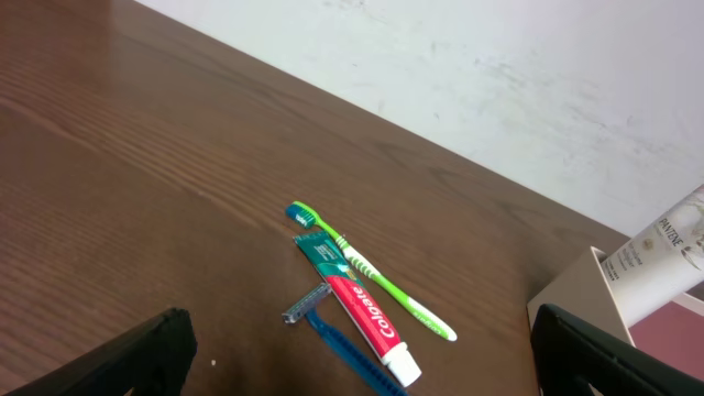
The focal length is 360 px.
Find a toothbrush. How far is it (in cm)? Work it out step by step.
Pixel: (301, 213)
Endpoints: (290, 204), (456, 337)
Apparent size = √((456 − 290)² + (337 − 204)²) = 213 px
Actual size ≈ 18.4 cm
Depth = focal length × actual size / apparent size = 360 × 18.4 / 213 = 31.1 cm
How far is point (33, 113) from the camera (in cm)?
31.4
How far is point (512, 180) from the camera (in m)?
0.603
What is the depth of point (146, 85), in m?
0.416
